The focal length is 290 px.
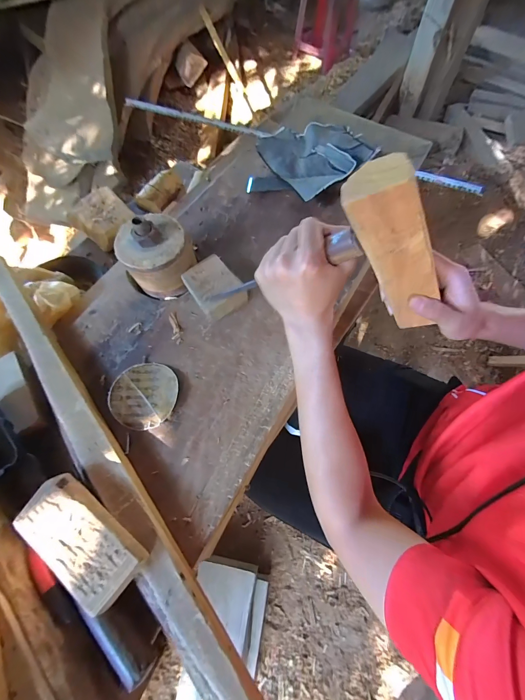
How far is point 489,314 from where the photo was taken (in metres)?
0.337

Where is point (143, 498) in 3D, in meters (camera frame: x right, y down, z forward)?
(-0.138, 0.175, 0.347)

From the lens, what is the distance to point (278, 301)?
0.321 metres

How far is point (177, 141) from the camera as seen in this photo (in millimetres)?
1751

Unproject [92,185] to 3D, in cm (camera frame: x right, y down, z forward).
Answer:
(-80.4, -79.1, 146.2)

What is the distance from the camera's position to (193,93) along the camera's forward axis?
197.4 centimetres

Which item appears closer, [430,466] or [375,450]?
[430,466]

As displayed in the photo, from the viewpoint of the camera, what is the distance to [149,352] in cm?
44.1

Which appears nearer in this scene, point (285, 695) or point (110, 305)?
point (110, 305)

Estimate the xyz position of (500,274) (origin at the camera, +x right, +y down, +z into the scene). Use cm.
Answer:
(114.0, -35.9, 128.5)

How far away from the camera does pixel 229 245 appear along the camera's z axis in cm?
51.4

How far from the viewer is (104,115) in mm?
1464

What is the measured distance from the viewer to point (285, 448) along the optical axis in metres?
0.598

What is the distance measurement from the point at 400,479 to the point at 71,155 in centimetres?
174.3

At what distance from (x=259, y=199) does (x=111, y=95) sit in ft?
5.429

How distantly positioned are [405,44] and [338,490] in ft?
8.432

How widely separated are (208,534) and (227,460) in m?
0.084

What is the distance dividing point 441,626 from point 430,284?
0.286 metres

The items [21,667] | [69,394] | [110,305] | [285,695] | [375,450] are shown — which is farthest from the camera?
[285,695]

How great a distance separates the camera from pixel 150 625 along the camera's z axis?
0.312m

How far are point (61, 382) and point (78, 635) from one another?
0.280 m

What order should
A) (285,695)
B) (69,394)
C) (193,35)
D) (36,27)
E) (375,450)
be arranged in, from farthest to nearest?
1. (193,35)
2. (36,27)
3. (285,695)
4. (375,450)
5. (69,394)

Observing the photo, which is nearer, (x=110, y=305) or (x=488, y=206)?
(x=110, y=305)
